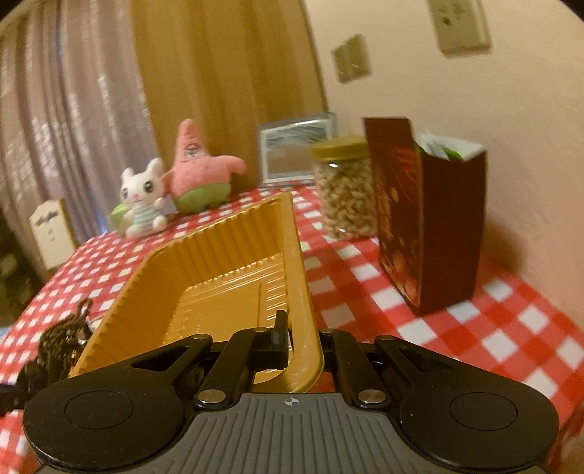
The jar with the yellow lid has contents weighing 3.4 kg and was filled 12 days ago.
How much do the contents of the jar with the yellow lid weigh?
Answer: 3.4 kg
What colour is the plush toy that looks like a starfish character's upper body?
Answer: Pink
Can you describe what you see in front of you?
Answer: A yellow bin sits in front of a black gripper on a red and white checked surface, with plush toys, a jar and a dark red box behind it and curtains in the background.
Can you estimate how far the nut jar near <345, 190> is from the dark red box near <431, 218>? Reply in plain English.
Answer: Close to 18.5 cm.
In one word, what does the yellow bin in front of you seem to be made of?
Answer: Plastic
